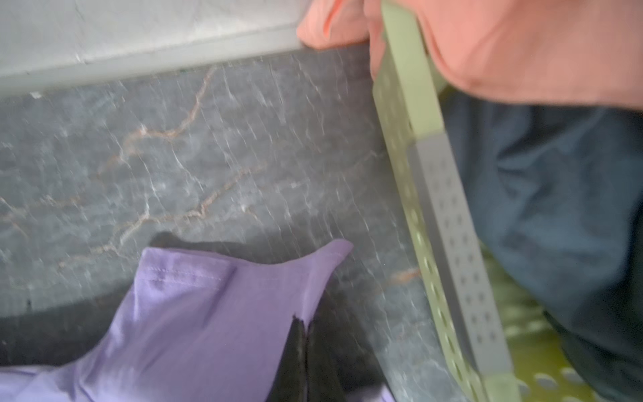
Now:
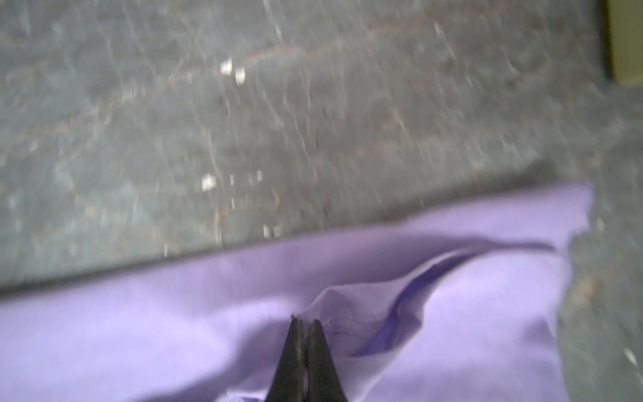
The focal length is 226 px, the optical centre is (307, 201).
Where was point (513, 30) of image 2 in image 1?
[359, 321]
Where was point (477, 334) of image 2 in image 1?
out of view
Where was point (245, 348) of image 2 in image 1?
out of view
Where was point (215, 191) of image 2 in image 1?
out of view
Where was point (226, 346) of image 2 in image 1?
out of view
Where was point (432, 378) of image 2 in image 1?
out of view
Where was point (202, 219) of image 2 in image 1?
out of view
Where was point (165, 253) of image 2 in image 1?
out of view
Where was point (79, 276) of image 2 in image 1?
out of view
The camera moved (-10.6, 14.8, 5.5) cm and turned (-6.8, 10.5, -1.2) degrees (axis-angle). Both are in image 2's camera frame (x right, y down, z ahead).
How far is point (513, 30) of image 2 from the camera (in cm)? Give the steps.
Match in image 1: (359, 321)
Lens distortion: small, but non-square pixels can throw off triangulation
Depth ~ 12.2 cm
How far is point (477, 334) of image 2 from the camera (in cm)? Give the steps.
Match in image 1: out of view, so can't triangulate
Depth ~ 12.1 cm
